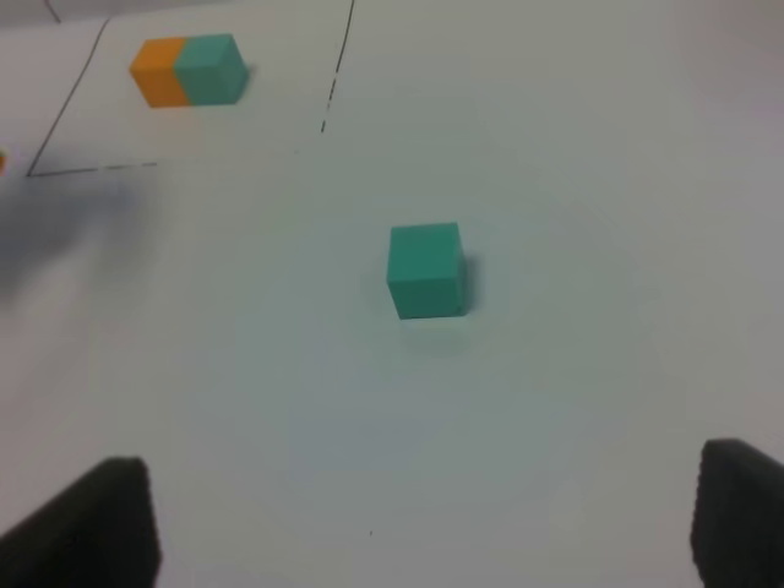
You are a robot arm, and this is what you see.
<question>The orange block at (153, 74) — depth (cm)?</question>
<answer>59.3 centimetres.</answer>
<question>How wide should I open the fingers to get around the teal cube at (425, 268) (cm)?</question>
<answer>Around 4.4 centimetres, I'd say.</answer>
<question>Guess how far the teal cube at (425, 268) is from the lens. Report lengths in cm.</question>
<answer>About 40.7 centimetres from the camera.</answer>
